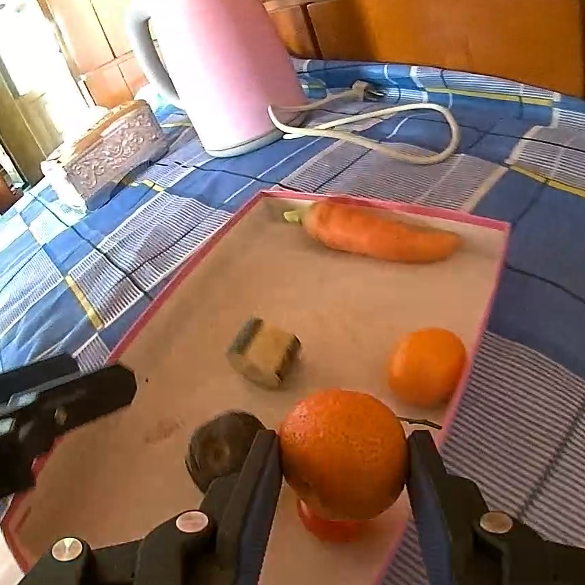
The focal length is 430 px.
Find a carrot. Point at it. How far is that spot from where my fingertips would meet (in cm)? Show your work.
Where the fingertips would meet: pixel (346, 445), depth ≈ 12.9 cm
Carrot: pixel (345, 227), depth ≈ 26.9 cm
Ahead = object depth - fingertip depth = 26.9 - 12.9 = 14.0 cm
Right of the fingertips ≈ 0.1 cm
Down from the fingertips ≈ -10.1 cm
Straight-line distance = √(ahead² + right² + down²) = √(14.0² + 0.1² + (-10.1)²) = 17.3 cm
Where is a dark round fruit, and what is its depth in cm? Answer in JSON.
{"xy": [219, 445], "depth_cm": 18.4}
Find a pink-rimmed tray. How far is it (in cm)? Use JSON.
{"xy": [111, 480], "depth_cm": 20.7}
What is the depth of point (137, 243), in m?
0.383
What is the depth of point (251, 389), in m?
0.230
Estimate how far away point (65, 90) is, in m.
2.349
